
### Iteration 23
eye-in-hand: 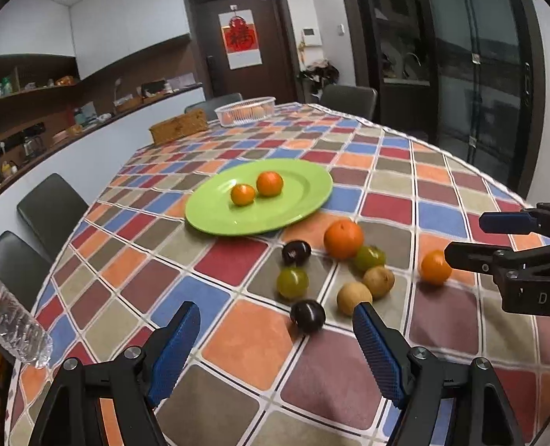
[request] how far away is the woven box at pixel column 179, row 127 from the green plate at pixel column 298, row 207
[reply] About 853 mm, straight-line.
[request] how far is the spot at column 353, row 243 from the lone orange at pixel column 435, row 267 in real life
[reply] Just about 80 mm.
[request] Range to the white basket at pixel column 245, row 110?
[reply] Estimated at 871 mm.
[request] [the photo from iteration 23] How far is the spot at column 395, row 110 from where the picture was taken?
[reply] Around 1894 mm.
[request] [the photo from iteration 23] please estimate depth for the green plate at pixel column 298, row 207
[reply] Depth: 298 mm.

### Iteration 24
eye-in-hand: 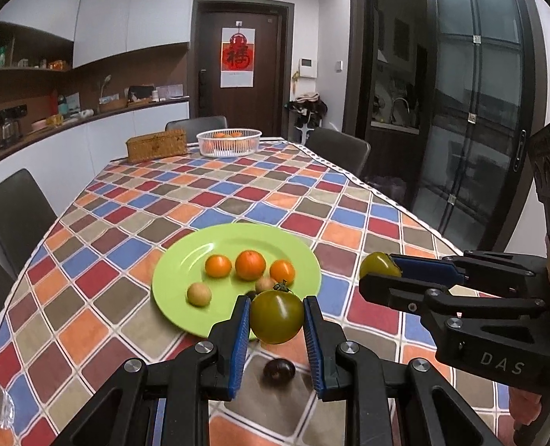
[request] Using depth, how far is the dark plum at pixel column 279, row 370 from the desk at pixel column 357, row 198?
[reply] It's about 470 mm.
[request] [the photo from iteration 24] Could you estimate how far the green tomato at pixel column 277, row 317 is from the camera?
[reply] The camera is 103 mm from the green tomato at pixel column 277, row 317.
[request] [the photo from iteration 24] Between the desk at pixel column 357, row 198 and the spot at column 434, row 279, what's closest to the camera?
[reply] That would be the spot at column 434, row 279.
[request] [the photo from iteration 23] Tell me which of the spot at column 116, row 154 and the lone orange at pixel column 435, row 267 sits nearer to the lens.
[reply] The lone orange at pixel column 435, row 267 is in front.
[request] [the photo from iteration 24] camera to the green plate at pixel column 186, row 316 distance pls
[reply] Approximately 230 mm.
